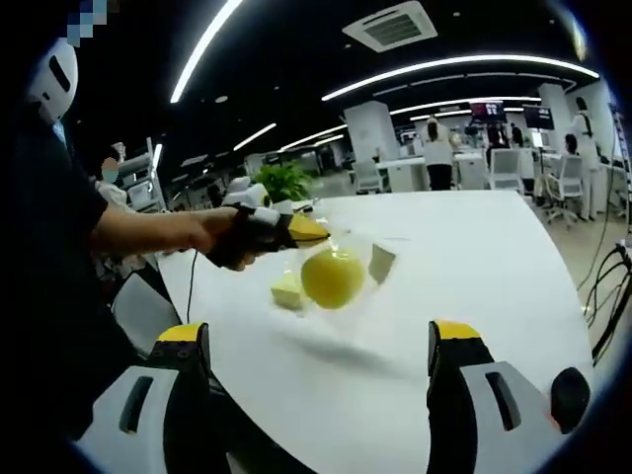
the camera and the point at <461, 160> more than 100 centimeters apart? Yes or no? Yes
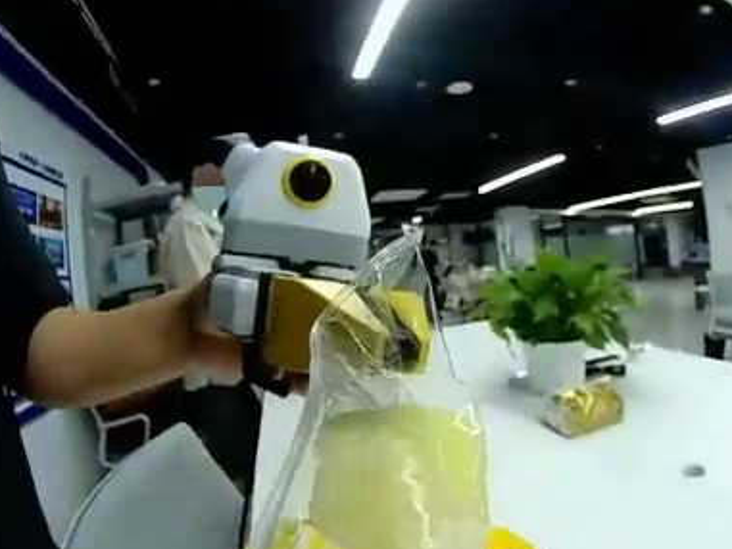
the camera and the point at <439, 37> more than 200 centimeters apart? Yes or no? Yes
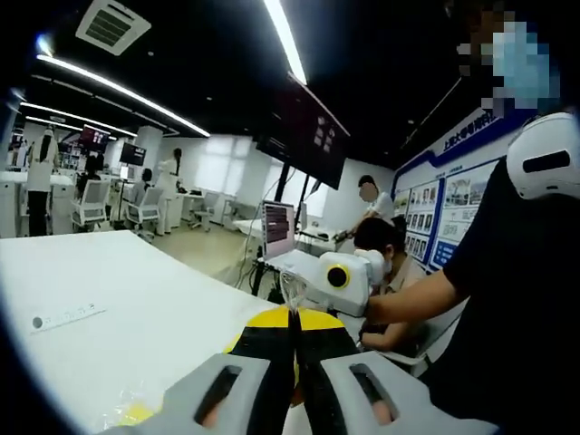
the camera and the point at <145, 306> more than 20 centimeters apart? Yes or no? Yes
